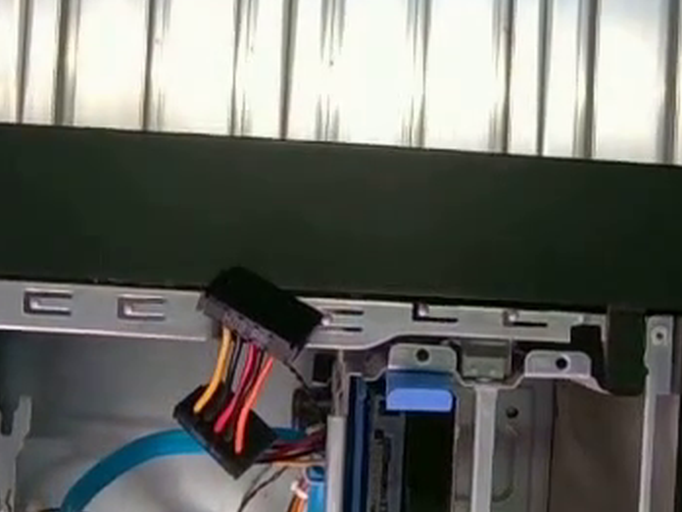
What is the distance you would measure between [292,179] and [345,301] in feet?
0.10

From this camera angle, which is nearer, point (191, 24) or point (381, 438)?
point (381, 438)

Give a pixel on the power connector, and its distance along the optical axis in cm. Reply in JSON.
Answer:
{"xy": [253, 318], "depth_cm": 16.5}

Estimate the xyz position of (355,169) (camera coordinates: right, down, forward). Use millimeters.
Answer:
(4, -20, 182)

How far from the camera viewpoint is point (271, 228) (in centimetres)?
18.1

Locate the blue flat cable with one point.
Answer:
[77, 503]

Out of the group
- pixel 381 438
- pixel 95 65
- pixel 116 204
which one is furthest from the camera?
pixel 95 65

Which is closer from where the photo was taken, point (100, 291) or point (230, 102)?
point (100, 291)

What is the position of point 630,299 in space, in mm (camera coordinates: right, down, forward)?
(69, 10, 183)

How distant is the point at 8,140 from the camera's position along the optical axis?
18.1cm

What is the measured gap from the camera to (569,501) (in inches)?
11.96

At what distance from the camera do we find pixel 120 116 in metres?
0.36

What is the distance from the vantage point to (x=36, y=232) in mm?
181

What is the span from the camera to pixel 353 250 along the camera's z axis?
18.2 cm

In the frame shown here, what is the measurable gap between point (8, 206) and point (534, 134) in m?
0.25

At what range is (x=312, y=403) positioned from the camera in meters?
0.31

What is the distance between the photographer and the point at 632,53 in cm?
36.6

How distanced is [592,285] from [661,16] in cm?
23.9

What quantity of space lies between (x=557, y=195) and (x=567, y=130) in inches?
7.68
